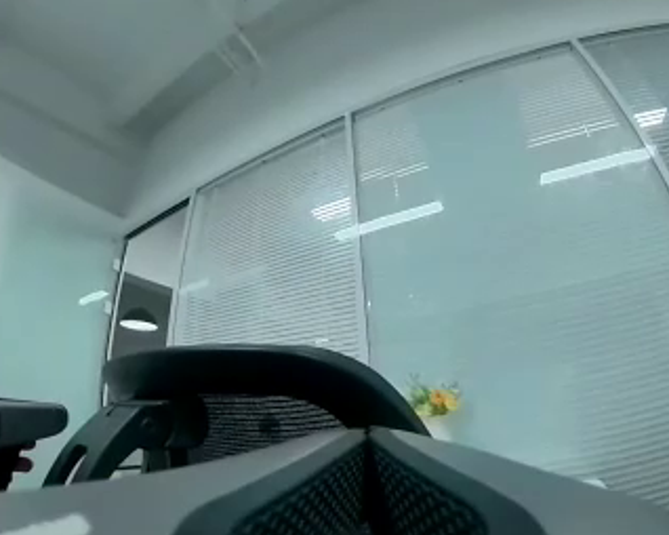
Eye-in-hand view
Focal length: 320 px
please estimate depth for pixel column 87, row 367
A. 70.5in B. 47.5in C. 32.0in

A. 70.5in

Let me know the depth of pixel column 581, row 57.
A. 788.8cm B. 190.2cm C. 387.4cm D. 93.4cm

D. 93.4cm

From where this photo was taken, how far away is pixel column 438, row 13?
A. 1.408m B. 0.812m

A. 1.408m

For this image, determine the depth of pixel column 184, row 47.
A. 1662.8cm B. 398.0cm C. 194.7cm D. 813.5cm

C. 194.7cm

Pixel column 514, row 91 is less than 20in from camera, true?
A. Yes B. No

B. No

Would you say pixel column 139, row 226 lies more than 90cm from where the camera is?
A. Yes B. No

A. Yes

